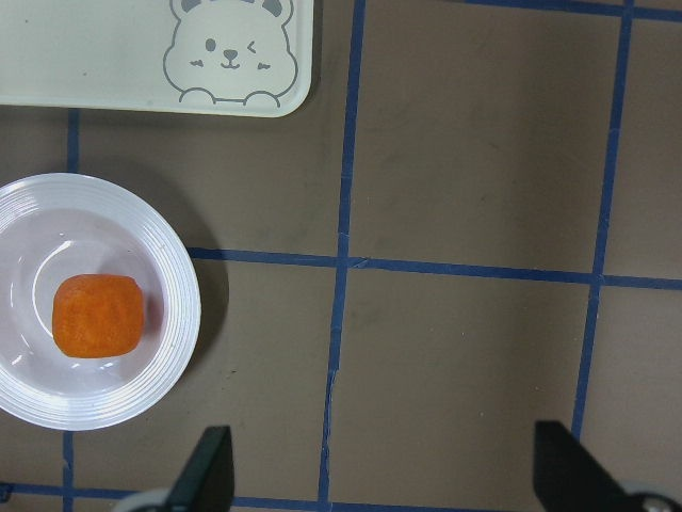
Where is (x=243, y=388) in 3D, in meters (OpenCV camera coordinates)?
(-0.094, 0.125, 0.466)

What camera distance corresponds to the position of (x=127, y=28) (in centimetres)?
42.5

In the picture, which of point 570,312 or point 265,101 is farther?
point 570,312

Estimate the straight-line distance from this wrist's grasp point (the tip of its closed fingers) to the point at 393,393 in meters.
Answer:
0.32

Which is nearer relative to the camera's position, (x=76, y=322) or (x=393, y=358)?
(x=76, y=322)

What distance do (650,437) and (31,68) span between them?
666 millimetres

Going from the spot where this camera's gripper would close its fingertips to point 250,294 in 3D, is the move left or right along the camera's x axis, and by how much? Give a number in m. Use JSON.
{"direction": "left", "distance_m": 0.097}

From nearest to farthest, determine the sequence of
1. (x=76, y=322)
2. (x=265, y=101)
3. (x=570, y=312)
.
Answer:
(x=76, y=322) < (x=265, y=101) < (x=570, y=312)

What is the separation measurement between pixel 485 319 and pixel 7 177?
0.45 meters

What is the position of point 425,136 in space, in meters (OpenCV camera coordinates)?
(0.074, -0.107, 0.443)

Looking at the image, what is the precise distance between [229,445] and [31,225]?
1.218 ft

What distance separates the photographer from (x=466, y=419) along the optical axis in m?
0.47

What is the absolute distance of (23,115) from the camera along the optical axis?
0.43 meters

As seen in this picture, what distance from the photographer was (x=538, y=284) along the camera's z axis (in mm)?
461

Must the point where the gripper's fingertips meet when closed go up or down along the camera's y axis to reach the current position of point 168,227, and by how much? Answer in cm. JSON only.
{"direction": "up", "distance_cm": 8.1}

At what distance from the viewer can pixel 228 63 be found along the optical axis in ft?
1.41

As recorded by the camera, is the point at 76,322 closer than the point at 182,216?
Yes

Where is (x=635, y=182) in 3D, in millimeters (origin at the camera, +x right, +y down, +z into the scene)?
(267, -67, 451)

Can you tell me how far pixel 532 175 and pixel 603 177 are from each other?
6.6 centimetres

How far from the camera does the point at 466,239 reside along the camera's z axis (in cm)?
45.4

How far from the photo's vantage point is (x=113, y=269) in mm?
444

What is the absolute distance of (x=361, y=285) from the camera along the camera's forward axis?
457 mm

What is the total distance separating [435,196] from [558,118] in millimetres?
130

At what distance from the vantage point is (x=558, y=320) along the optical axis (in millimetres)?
465

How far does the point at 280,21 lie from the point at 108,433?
1.343 ft

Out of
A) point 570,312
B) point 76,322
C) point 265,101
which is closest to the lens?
point 76,322

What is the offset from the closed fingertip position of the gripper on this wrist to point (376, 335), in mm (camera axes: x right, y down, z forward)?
(19, 17, 303)
